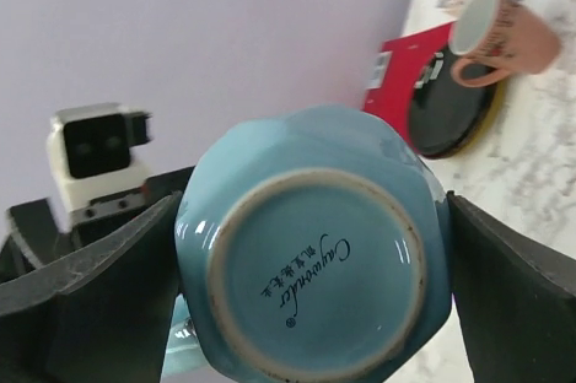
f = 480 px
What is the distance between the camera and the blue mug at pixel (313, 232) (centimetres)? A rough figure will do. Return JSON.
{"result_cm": 10}

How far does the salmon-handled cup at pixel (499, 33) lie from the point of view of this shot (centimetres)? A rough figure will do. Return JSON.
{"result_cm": 43}

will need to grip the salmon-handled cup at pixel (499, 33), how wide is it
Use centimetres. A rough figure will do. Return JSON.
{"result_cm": 9}

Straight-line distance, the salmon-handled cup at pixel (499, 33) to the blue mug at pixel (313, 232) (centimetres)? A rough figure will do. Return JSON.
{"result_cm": 38}

